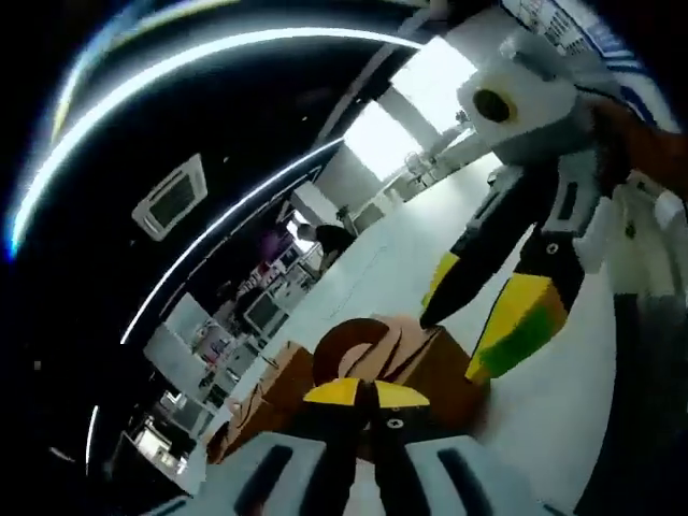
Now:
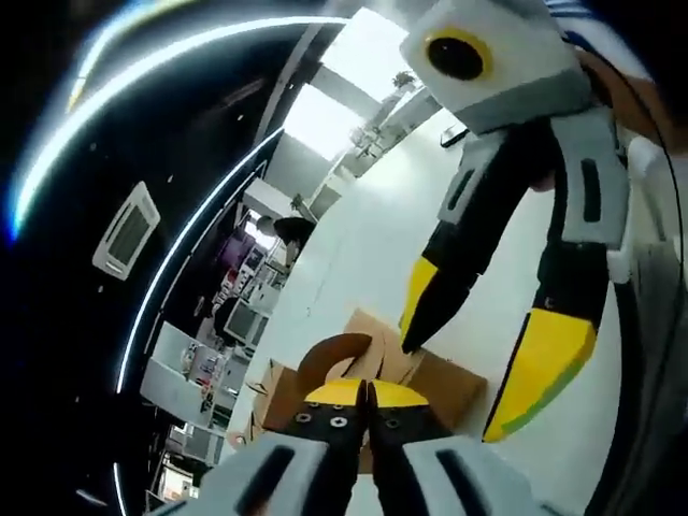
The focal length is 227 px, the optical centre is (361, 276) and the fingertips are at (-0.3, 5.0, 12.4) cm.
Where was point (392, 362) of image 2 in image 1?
[406, 345]
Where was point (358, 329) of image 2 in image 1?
[378, 318]
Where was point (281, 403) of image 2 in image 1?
[288, 383]
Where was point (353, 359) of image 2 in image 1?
[369, 346]
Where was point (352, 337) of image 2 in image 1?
[371, 323]
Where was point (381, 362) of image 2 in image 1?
[393, 348]
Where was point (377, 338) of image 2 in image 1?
[394, 328]
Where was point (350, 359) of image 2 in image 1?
[367, 345]
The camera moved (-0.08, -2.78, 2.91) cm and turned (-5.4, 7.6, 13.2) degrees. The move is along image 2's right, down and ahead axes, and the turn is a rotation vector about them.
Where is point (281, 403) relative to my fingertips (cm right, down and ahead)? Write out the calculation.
Same point in image 1: (288, 383)
Lens distortion: too large to triangulate
Depth by eye ≈ 25.7 cm
Right of the camera ≈ -10.8 cm
Down from the camera ≈ 17.1 cm
From the fingertips = (right, down, depth) − fingertips = (-10.8, 17.1, 25.7) − (-0.3, 5.0, 12.4) = (-10.5, 12.1, 13.3) cm
Would the fingertips close on that exact spot? no
